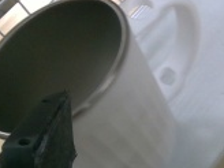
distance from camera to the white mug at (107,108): 129 mm
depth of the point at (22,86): 175 mm
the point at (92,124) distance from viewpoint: 131 mm
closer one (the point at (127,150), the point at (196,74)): The point at (127,150)
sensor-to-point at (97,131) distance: 135 mm
